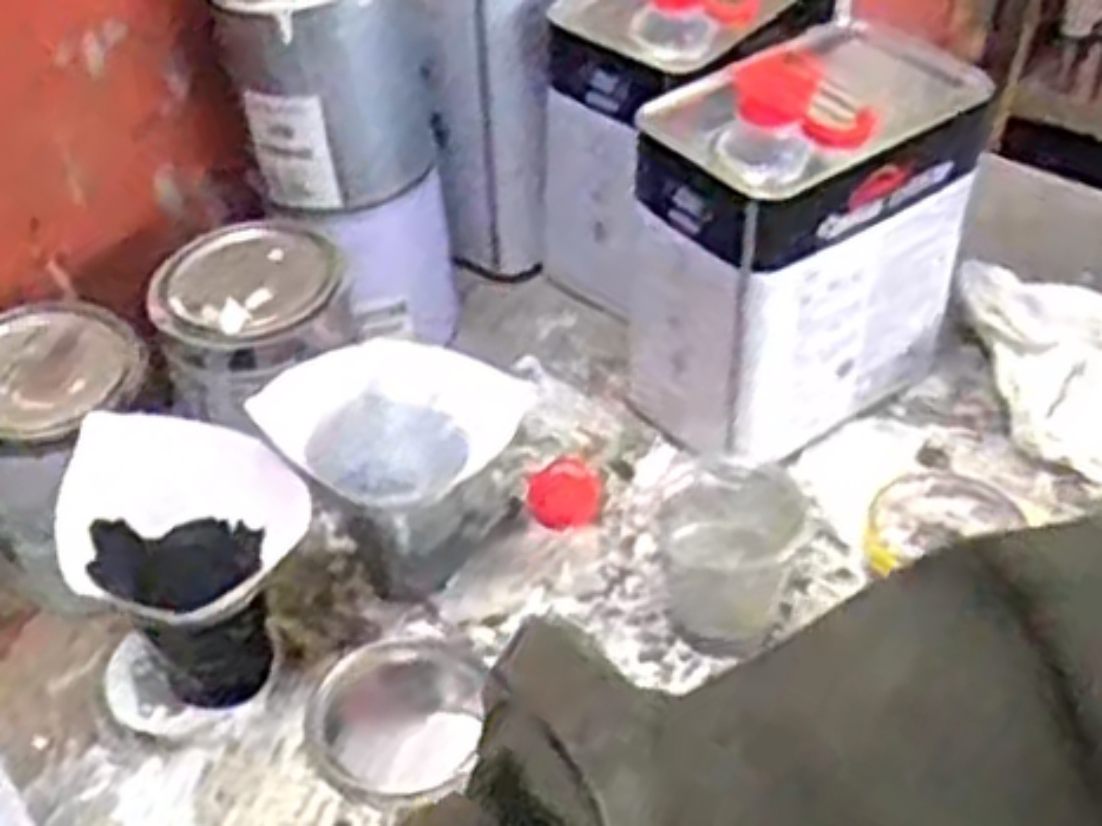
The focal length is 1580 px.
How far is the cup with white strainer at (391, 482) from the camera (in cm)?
82.8
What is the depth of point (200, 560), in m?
0.74
